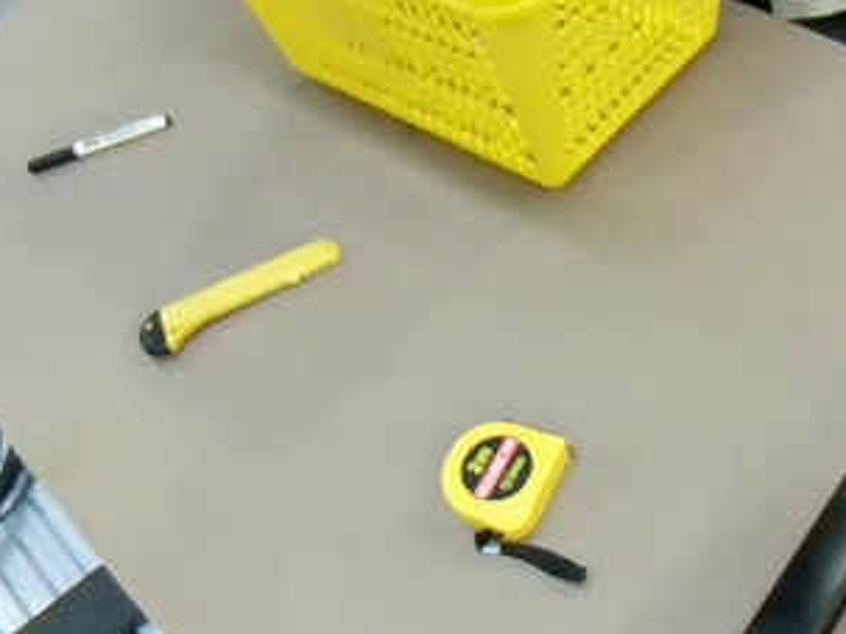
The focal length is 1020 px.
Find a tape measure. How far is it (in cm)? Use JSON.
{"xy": [503, 467], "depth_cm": 53.0}
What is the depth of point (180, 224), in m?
0.71
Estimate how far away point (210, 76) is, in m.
0.80
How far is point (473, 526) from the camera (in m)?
0.52
